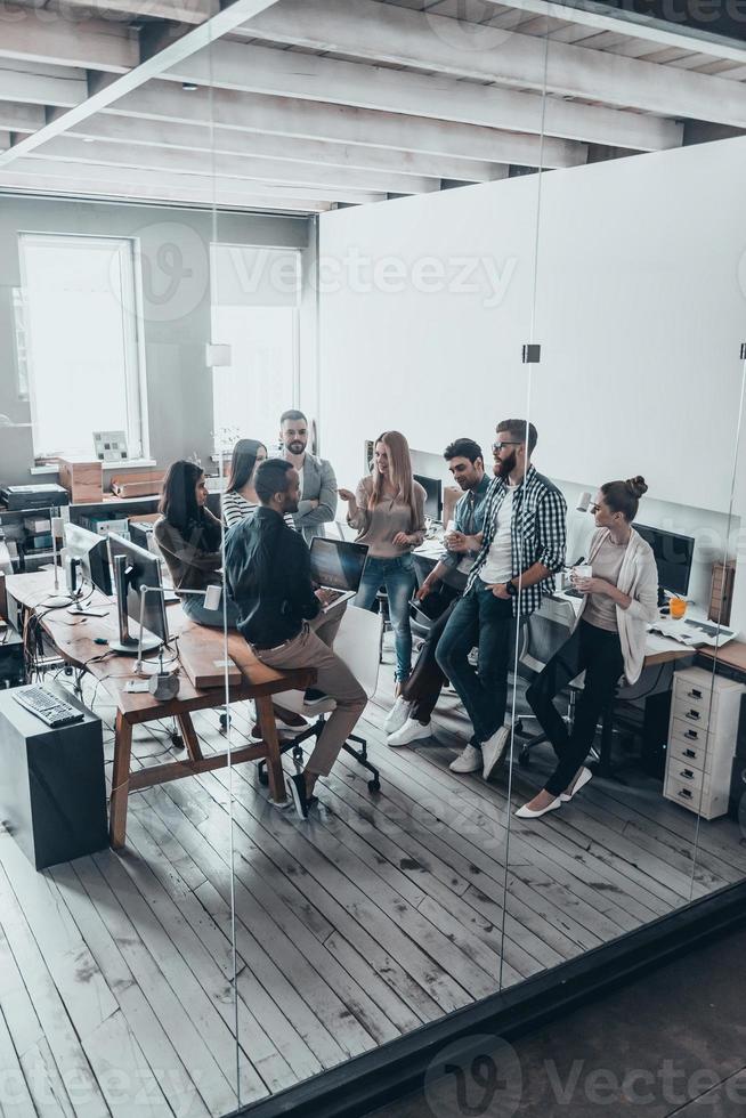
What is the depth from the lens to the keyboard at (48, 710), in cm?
288.1
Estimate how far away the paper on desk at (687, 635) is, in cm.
317.2
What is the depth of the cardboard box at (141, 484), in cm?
233.4
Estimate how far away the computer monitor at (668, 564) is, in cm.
300.8
